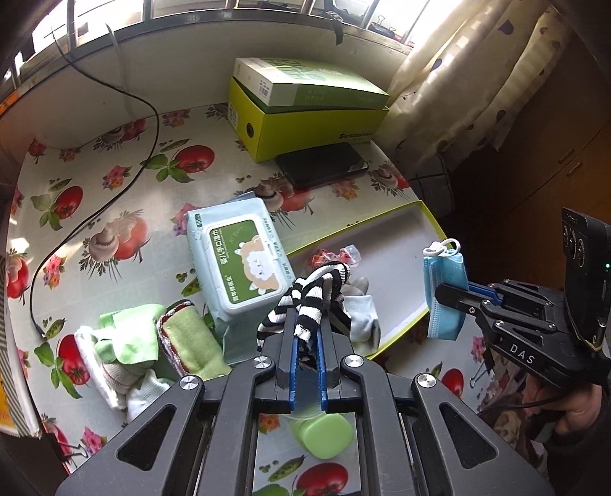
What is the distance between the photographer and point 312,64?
323mm

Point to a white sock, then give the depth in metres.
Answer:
(363, 313), 0.245 metres

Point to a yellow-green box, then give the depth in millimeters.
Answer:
(306, 118), 313 millimeters

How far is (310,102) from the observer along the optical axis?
285 millimetres

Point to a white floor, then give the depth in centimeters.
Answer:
[405, 244], 36.1 centimeters

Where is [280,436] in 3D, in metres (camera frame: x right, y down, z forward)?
(-0.027, 0.208, 0.211)

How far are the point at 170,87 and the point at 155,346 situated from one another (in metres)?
0.423

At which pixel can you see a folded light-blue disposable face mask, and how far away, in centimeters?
(446,322), 17.7 centimeters

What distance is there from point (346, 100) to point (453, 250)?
290mm

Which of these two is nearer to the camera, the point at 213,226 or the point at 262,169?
the point at 213,226

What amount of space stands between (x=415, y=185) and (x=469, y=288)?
0.603 m

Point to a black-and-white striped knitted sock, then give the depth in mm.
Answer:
(313, 294), 109 mm

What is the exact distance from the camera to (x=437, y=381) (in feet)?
0.205

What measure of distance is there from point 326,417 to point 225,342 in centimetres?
12.0

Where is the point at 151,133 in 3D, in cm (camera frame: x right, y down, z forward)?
(-28.5, -23.0, 32.8)

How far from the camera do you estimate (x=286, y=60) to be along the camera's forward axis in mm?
304

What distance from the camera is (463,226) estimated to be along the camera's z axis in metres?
0.885

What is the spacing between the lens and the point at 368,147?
456mm

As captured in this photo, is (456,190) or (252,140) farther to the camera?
(456,190)

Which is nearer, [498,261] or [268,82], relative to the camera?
[268,82]

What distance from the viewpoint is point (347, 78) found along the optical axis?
0.322 m

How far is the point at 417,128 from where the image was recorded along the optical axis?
1.429 feet
